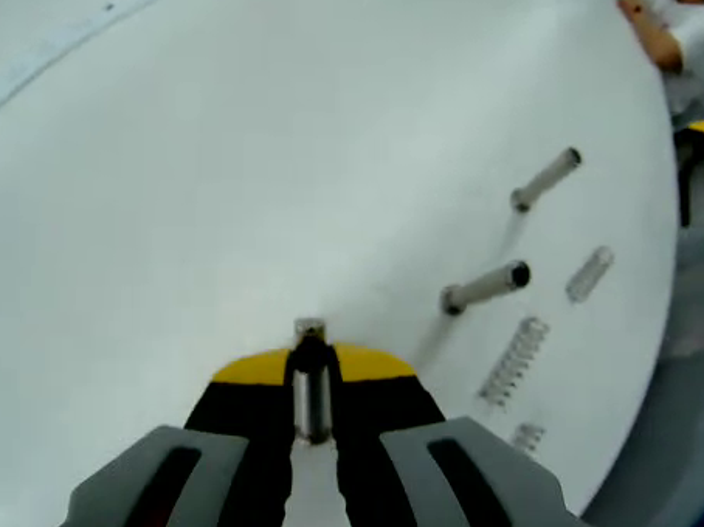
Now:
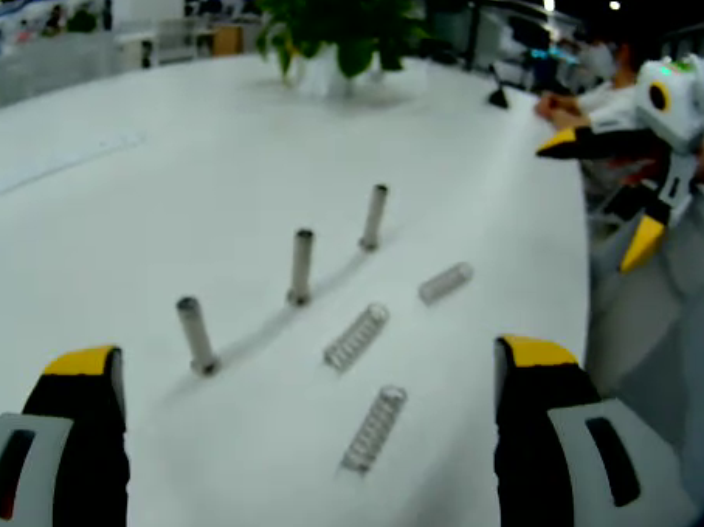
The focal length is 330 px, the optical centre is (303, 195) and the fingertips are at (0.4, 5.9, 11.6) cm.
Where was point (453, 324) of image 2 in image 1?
[604, 337]
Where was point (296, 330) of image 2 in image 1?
[457, 352]
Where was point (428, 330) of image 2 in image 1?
[583, 344]
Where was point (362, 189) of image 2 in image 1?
[474, 96]
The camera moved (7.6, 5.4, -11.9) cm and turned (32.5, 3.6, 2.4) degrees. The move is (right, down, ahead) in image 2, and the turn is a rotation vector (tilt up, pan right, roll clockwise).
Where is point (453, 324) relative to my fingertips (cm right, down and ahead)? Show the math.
Match in image 1: (604, 337)
Lens distortion: too large to triangulate
Depth ≈ 20.6 cm
Right of the camera ≈ 10.8 cm
Down from the camera ≈ 9.3 cm
From the fingertips = (right, down, depth) − fingertips = (10.8, 9.3, 20.6) − (0.4, 5.9, 11.6) = (10.4, 3.4, 9.0) cm
If I closed now, would that point be between the fingertips? no
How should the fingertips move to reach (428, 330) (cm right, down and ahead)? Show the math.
Match in image 1: (583, 344)
Lens distortion: too large to triangulate
Depth ≈ 20.2 cm
Right of the camera ≈ 8.7 cm
Down from the camera ≈ 9.3 cm
From the fingertips = (right, down, depth) − fingertips = (8.7, 9.3, 20.2) − (0.4, 5.9, 11.6) = (8.3, 3.4, 8.6) cm
If I closed now, would that point be between the fingertips? no
